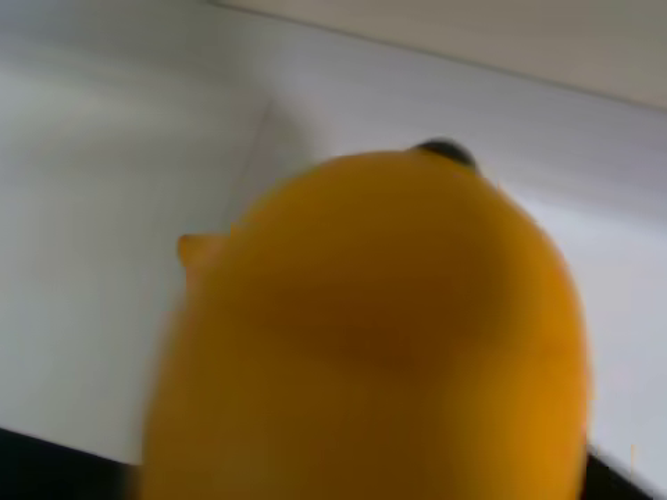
Please report the distance between the lens and the point at (54, 64).
Options: 36.3 centimetres | 11.1 centimetres | 20.1 centimetres
20.1 centimetres
How far does the camera sit from the point at (10, 277)?
Options: 17.0 centimetres | 10.0 centimetres
17.0 centimetres
Find the depth of the point at (493, 60).
Options: 10.8 centimetres | 19.4 centimetres
19.4 centimetres
What's the depth to the point at (132, 222)?
Options: 30.9 centimetres | 17.6 centimetres
17.6 centimetres
What depth would a depth sensor at the camera report for the point at (7, 186)?
Options: 10.3 centimetres | 5.8 centimetres | 3.3 centimetres | 18.2 centimetres
18.2 centimetres
How far does the point at (132, 222) sit from the point at (54, 64)?
Options: 38.0 centimetres | 18.2 centimetres | 8.7 centimetres | 4.2 centimetres
8.7 centimetres
Has the point at (641, 70) got more than 42 centimetres of space between it and the camera?
Options: Yes | No
No
Is the gap between the camera and the point at (25, 197) smaller than 41 centimetres?
Options: No | Yes
Yes
